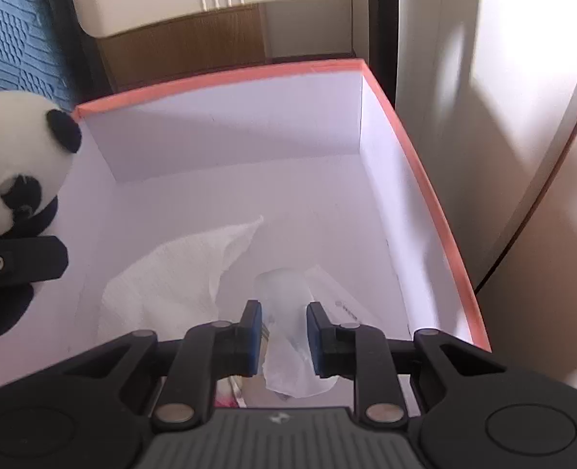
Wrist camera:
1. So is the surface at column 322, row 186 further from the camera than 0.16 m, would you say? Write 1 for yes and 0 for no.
1
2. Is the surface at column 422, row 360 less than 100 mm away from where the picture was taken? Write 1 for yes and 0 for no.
1
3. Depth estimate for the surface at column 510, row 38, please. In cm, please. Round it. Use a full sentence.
The z-distance from the camera to the surface at column 510, row 38 is 26 cm.
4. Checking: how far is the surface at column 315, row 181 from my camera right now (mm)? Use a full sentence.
The distance between the lens and the surface at column 315, row 181 is 359 mm.
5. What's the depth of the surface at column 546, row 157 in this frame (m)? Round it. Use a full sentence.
The camera sees the surface at column 546, row 157 at a depth of 0.25 m.
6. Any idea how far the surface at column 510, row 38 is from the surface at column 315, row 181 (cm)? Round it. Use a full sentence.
As the crow flies, the surface at column 510, row 38 to the surface at column 315, row 181 is 25 cm.
